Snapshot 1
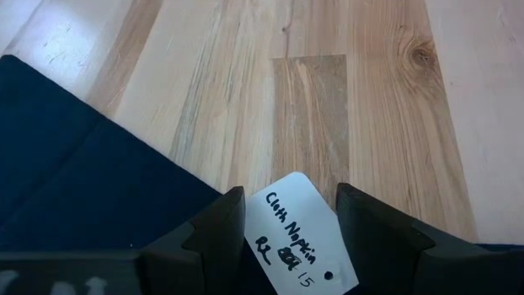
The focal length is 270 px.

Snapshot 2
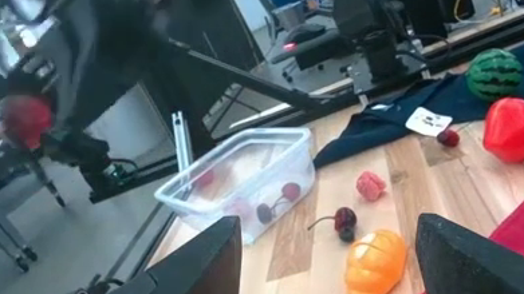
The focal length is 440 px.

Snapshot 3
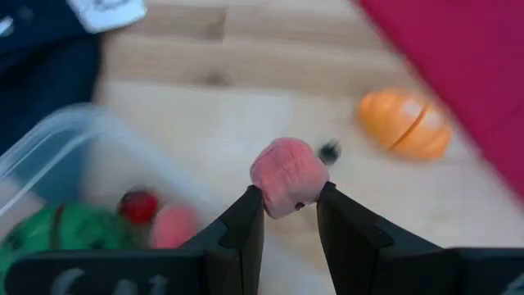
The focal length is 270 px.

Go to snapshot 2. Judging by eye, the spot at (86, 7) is 263 mm from the camera.
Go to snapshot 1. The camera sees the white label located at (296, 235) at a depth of 103 mm.
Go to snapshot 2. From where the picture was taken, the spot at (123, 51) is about 275 mm away.
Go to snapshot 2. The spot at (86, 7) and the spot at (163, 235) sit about 417 mm from each other.
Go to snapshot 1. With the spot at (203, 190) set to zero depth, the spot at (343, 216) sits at -29 mm.
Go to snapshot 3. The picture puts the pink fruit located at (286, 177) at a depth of 116 mm.
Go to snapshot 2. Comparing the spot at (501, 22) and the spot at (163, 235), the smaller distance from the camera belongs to the spot at (163, 235).
